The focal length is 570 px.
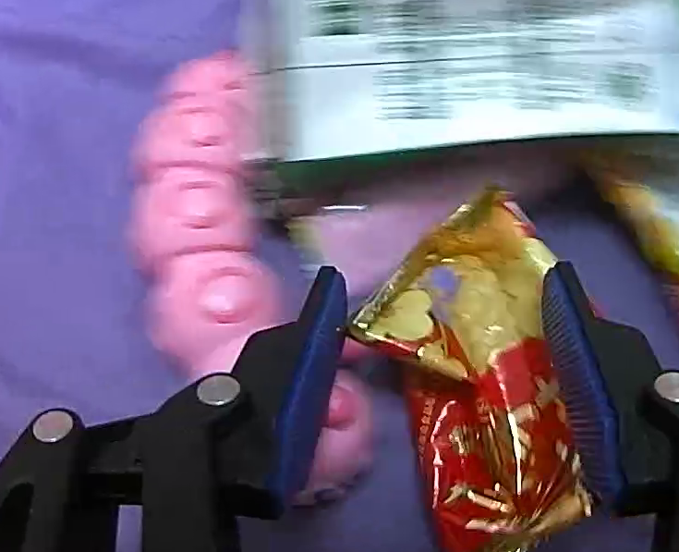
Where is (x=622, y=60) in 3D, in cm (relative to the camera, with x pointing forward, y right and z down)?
(12.9, 7.5, -5.6)

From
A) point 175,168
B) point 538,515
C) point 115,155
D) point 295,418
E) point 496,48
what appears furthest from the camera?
point 115,155

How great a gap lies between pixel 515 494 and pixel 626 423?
0.157 ft

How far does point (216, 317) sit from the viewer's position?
0.132 metres

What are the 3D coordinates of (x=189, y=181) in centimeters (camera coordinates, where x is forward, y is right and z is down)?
(15.0, -4.1, -2.4)

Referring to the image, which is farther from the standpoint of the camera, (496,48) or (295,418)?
(496,48)

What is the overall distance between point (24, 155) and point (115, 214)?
0.050 meters

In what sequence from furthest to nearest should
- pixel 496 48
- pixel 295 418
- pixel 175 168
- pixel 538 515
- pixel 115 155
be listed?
pixel 115 155, pixel 175 168, pixel 496 48, pixel 538 515, pixel 295 418

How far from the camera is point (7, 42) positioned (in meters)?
0.195

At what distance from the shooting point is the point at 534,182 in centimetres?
15.5

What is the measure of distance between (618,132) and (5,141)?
0.672ft

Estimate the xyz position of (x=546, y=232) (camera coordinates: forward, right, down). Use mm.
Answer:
(163, 62, -12)

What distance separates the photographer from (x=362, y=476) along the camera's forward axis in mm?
133

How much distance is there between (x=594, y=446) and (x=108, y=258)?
137 millimetres

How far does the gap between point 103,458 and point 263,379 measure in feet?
0.096

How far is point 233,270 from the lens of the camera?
141 mm

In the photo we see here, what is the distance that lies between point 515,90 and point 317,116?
51 mm

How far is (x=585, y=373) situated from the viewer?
0.084 meters

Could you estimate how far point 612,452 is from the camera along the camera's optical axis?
2.69 inches

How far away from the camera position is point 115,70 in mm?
191

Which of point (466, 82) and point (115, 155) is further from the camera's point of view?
point (115, 155)

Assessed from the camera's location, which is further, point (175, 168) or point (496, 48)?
point (175, 168)

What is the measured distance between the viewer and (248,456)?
76mm
